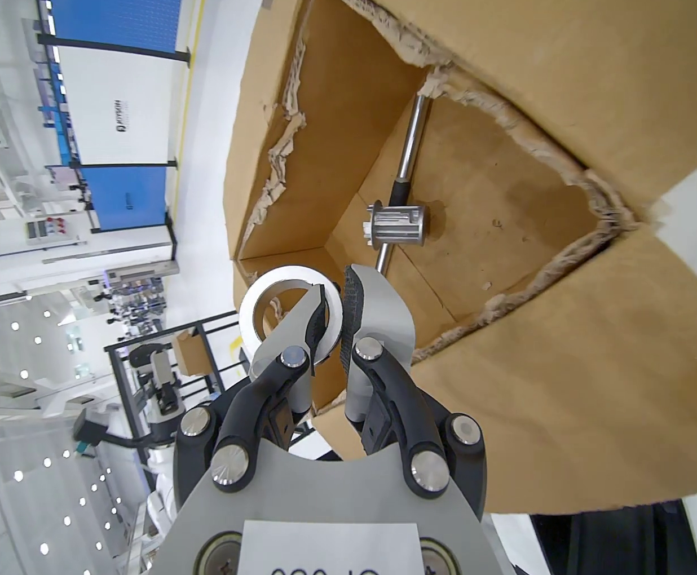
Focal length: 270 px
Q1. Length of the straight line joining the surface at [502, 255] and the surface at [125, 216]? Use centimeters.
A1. 490 cm

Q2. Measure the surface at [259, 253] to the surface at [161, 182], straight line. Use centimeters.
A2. 415 cm

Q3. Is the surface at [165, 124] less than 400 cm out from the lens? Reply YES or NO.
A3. YES

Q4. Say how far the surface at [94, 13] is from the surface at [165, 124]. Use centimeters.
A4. 119 cm

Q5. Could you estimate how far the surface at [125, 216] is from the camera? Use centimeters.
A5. 364 cm

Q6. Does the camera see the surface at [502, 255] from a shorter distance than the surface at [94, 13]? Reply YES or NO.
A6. YES

